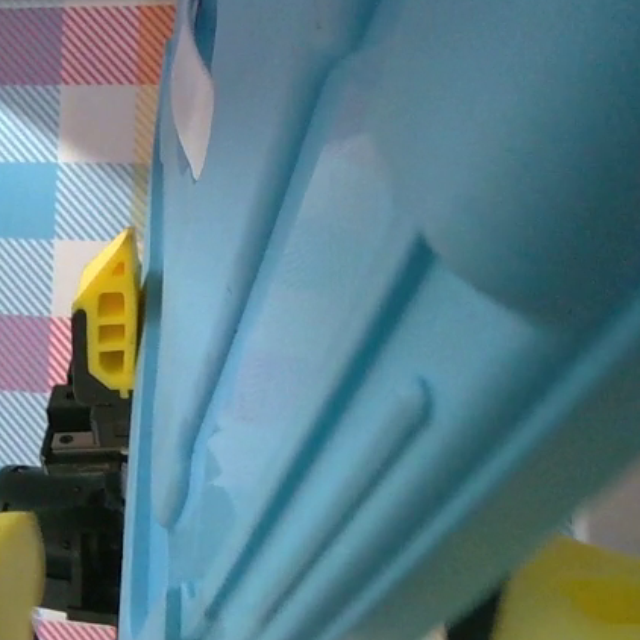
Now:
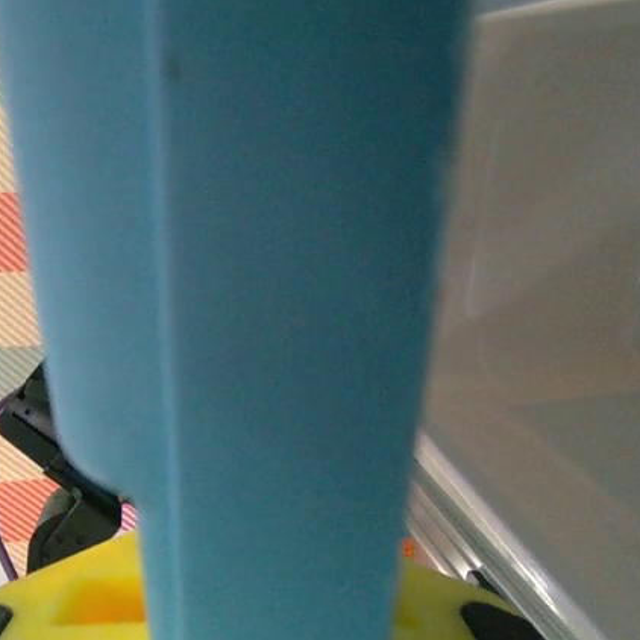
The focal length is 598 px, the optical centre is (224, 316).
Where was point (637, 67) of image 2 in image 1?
out of view
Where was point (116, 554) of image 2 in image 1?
moved
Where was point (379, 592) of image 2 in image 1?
on the gripper
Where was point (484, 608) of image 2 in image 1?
on the gripper
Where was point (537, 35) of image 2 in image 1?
out of view
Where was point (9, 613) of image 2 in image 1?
on the gripper
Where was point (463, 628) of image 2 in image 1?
on the gripper
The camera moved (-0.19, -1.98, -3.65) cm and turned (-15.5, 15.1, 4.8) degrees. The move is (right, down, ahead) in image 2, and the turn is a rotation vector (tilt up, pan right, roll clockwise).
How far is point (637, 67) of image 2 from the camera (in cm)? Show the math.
Same point in image 1: out of view, so can't triangulate
Estimated depth ≈ 33.8 cm
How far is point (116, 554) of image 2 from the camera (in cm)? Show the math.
Same point in image 1: it moved, so can't triangulate
Estimated depth ≈ 7.4 cm
